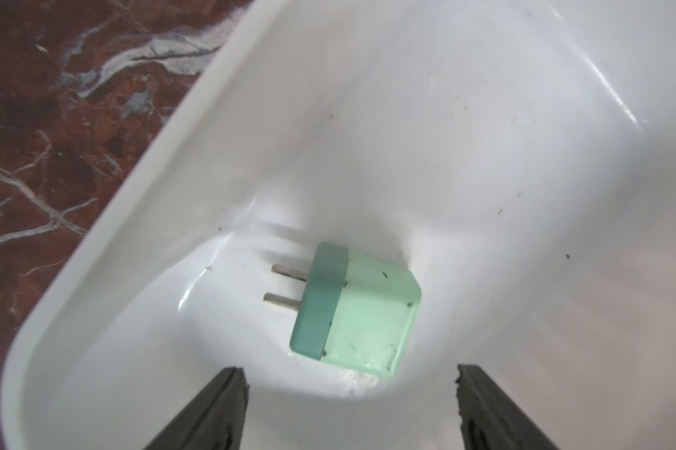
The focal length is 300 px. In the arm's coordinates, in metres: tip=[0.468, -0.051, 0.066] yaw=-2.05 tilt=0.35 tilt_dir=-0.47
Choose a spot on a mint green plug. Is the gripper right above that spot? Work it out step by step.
Mint green plug: at (358, 308)
Where the gripper would land: (350, 342)
Offset right in the picture ≈ 0.003 m
Offset up in the picture ≈ 0.013 m
Picture right, in the arm's axes = (cos(yaw), sin(yaw)) = (cos(-2.05), sin(-2.05)) = (-0.461, -0.887)
Picture up, in the arm's axes = (-sin(yaw), cos(yaw)) = (0.887, -0.461)
Move = offset right × picture right + offset up × picture up = 0.003 × (-0.461, -0.887) + 0.013 × (0.887, -0.461) = (0.010, -0.009) m
New position = tip + move = (0.468, -0.051) + (0.010, -0.009) = (0.478, -0.060) m
Distance to move = √(0.010² + (-0.009)²) = 0.013 m
Lined up (within 0.02 m)? 0.013 < 0.02, so yes
